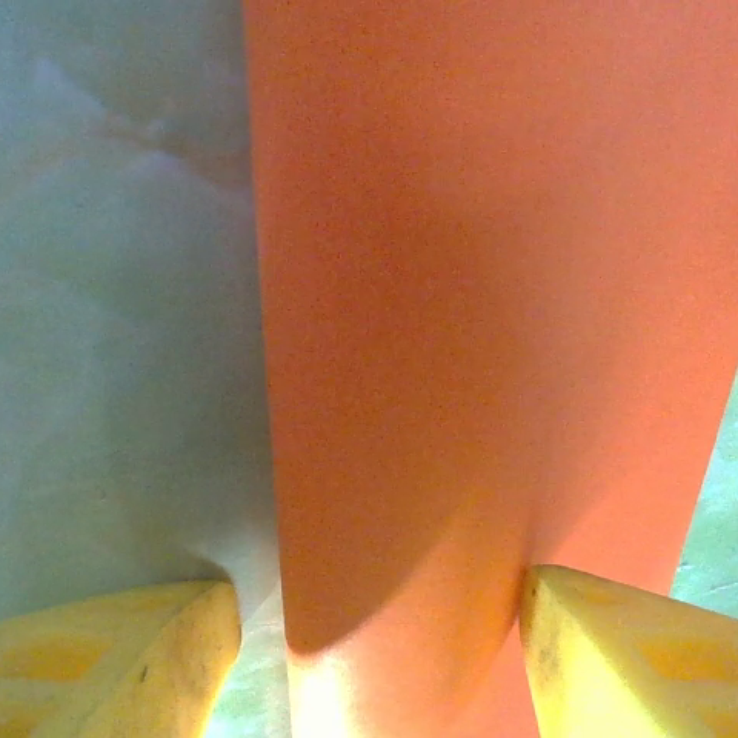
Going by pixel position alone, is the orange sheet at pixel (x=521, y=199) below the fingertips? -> no
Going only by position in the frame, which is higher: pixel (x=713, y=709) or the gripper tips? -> the gripper tips
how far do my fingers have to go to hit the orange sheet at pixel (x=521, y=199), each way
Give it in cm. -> right by 2.0 centimeters, then up by 5.3 centimeters, then forward by 1.2 centimeters
